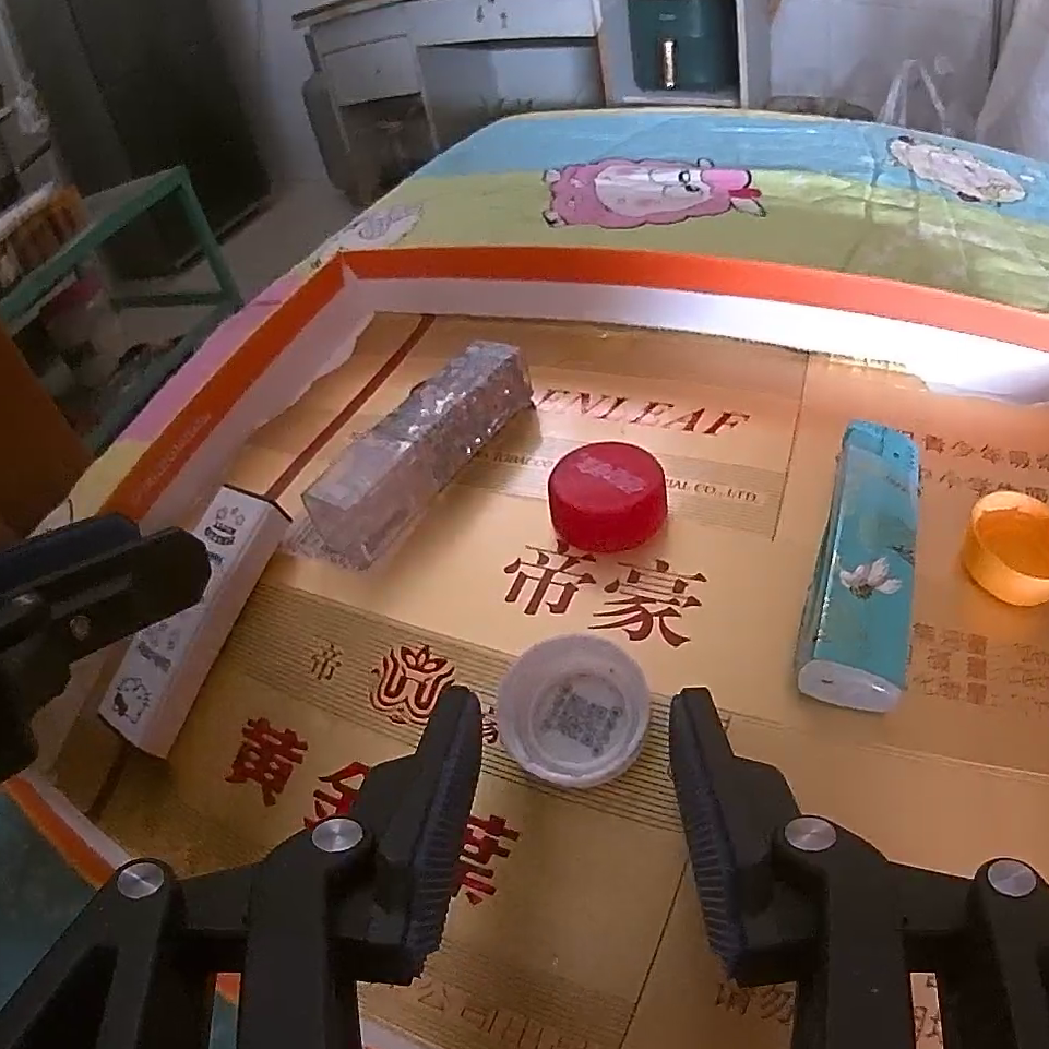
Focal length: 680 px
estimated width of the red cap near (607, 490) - 0.029m.
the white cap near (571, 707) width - 0.030m.
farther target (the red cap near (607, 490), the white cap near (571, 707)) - The red cap.
